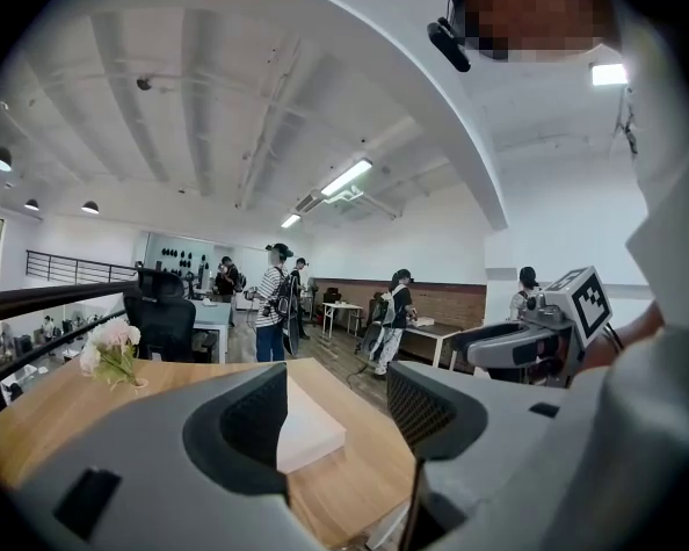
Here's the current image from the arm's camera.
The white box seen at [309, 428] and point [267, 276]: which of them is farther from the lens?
Point [267, 276].
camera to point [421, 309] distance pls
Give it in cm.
Roughly 303.9 cm.
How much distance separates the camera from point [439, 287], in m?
Roughly 2.821 m.
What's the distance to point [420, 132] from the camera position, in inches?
Roughly 73.5 in.
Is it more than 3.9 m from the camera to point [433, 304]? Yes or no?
No.
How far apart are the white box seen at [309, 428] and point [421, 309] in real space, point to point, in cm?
Roughly 308.9 cm.
